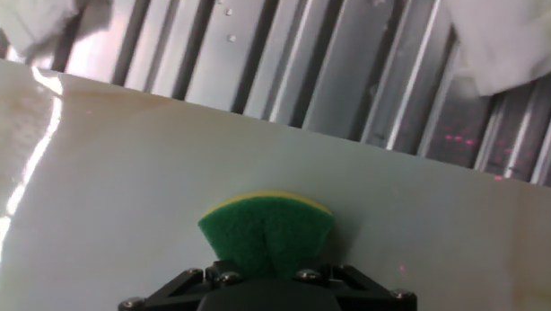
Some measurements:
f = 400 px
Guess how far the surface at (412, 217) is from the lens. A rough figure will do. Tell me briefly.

0.27 m from the camera.

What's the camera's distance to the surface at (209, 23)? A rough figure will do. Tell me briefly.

Estimated at 0.26 m.

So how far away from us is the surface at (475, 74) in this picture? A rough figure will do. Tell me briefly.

I'd estimate 0.26 m.

